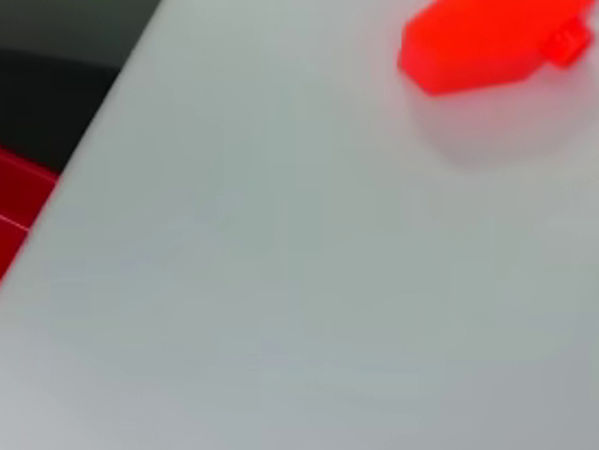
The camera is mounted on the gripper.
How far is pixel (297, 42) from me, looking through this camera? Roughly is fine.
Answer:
About 255 millimetres from the camera.
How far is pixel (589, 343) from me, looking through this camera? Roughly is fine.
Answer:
About 235 millimetres from the camera.
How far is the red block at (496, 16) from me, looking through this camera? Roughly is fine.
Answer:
About 242 millimetres from the camera.
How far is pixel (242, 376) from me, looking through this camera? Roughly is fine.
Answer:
About 234 millimetres from the camera.
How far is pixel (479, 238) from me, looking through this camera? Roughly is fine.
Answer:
About 242 millimetres from the camera.
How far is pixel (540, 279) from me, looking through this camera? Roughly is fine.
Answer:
About 239 millimetres from the camera.
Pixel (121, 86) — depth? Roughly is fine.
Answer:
Somewhere near 255 millimetres.
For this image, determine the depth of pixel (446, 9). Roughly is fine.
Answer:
242 millimetres.
